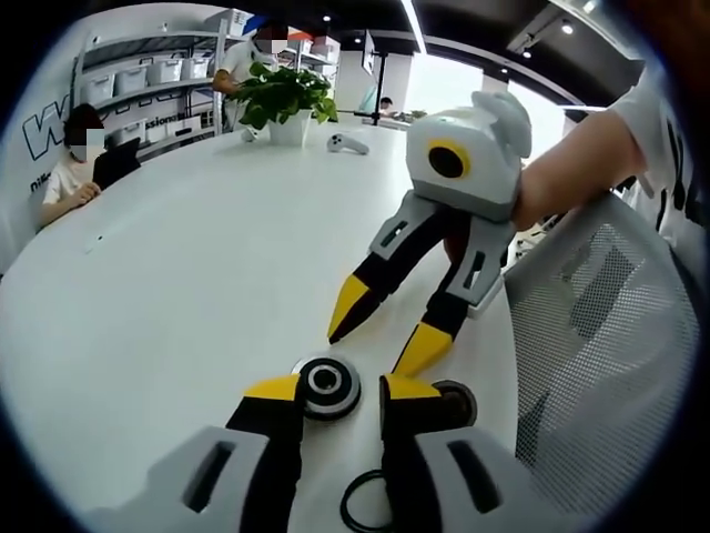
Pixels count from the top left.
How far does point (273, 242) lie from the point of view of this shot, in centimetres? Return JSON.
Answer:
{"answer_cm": 25.7}
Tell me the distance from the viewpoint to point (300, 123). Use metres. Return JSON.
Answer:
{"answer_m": 0.653}
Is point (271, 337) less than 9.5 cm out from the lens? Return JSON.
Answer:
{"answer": false}
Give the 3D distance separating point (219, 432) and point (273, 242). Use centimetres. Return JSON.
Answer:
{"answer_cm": 22.3}
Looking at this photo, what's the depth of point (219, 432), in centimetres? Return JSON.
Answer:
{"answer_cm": 5.5}
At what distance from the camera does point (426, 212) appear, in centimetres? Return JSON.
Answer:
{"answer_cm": 16.5}
